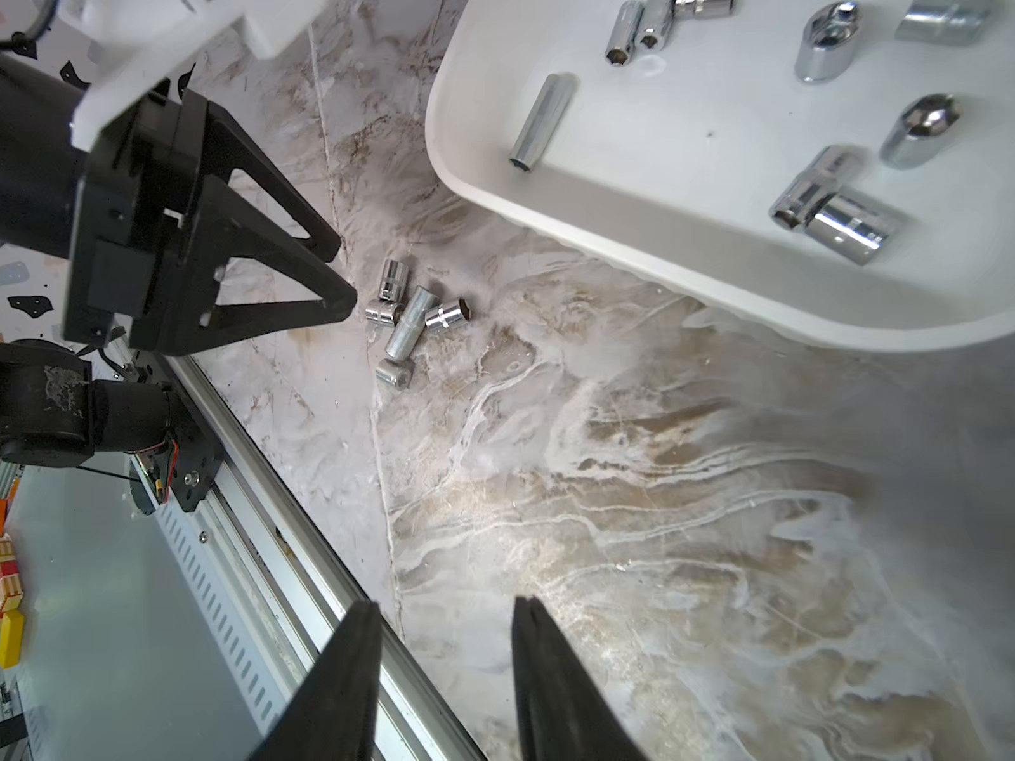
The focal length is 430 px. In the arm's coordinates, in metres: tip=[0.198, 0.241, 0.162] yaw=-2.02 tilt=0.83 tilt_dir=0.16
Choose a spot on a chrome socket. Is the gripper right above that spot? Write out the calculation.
Chrome socket: at (831, 33)
Spot straight below the gripper: (604, 532)
Gap right in the image ≈ 0.108 m
Gap up in the image ≈ 0.197 m
Image right, in the arm's axes = (cos(yaw), sin(yaw)) = (cos(-2.02), sin(-2.02)) = (-0.434, -0.901)
Image up, in the arm's axes = (-sin(yaw), cos(yaw)) = (0.901, -0.434)
Move = gap right × image right + gap up × image up = 0.108 × (-0.434, -0.901) + 0.197 × (0.901, -0.434) = (0.131, -0.183) m
New position = tip + move = (0.198, 0.241) + (0.131, -0.183) = (0.329, 0.058) m
Length of the move = √(0.131² + (-0.183)²) = 0.225 m
Lined up (within 0.02 m)? 0.225 ≥ 0.02, so no
